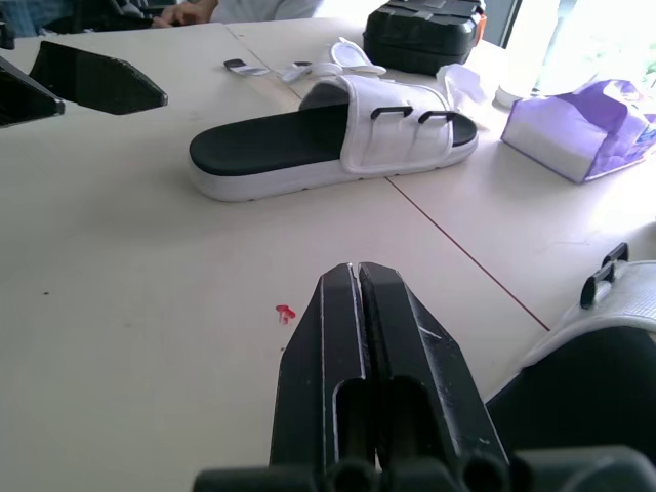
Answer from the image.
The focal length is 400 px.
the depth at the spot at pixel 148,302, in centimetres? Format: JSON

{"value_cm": 23.5}

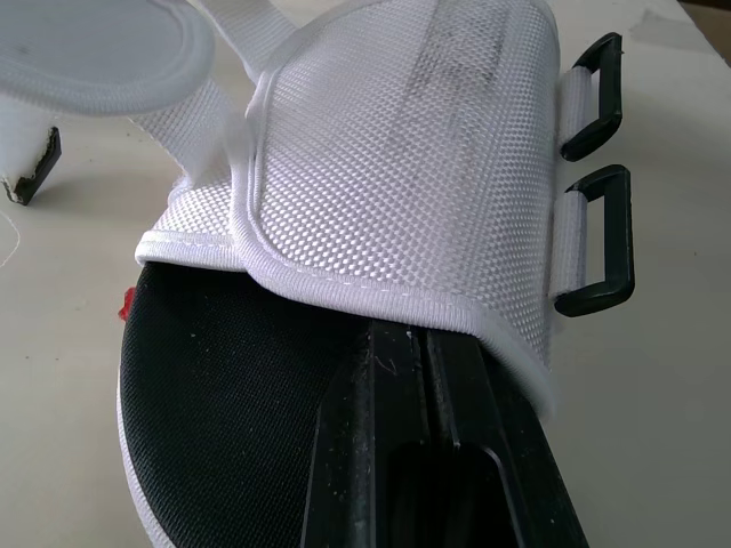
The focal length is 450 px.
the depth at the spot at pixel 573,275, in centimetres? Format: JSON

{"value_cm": 10.2}

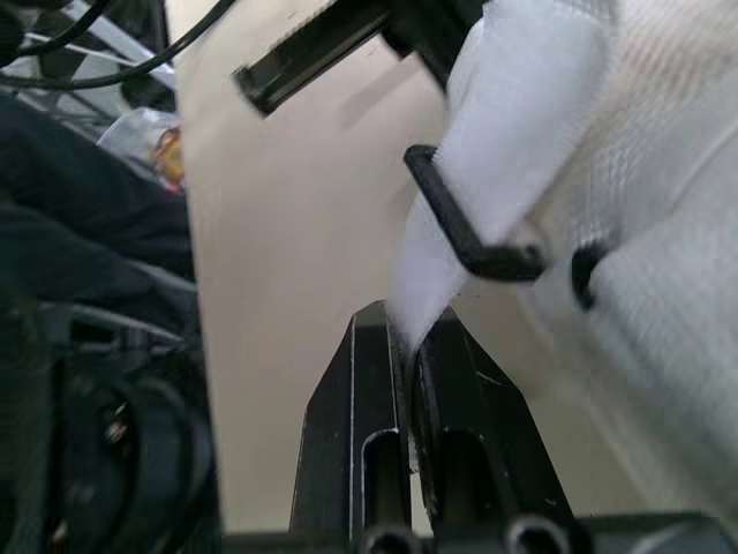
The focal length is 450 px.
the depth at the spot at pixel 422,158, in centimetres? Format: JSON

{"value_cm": 7.4}

